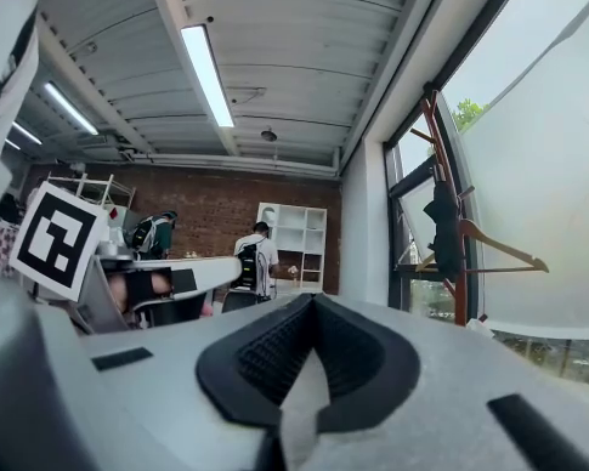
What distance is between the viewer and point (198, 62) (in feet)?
3.259

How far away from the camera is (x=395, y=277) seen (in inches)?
66.33

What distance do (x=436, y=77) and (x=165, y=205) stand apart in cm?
414.5

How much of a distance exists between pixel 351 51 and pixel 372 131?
0.894 metres

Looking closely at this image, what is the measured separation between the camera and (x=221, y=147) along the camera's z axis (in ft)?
9.628

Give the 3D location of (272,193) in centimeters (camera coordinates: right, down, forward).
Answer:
(-36.8, -68.4, 295.2)

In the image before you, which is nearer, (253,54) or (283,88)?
(253,54)

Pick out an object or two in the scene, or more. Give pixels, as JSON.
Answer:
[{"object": "window", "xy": [579, 179]}]

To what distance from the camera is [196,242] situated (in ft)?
9.498

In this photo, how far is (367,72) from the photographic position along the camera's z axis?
48.86 inches

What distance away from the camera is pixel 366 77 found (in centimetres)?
129.6

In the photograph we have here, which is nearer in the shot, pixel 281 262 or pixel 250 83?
pixel 250 83

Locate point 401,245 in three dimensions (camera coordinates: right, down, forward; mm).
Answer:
(1076, 133, 1688)

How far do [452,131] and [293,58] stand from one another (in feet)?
4.996

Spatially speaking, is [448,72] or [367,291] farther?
[367,291]

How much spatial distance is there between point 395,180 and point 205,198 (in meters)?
2.911

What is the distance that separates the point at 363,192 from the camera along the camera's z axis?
1940mm

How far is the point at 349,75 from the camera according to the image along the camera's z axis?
1327mm
